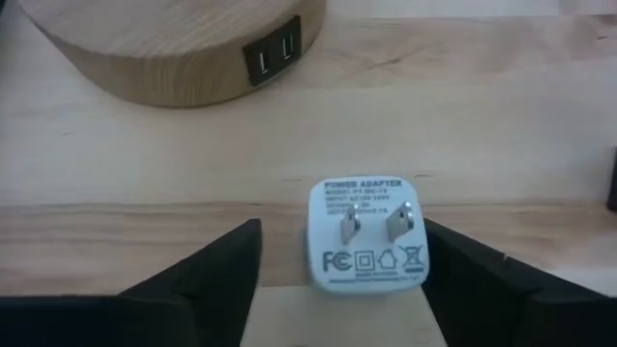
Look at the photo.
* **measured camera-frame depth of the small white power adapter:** 3.4 inches.
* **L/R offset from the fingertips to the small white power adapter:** 0.2 inches right.
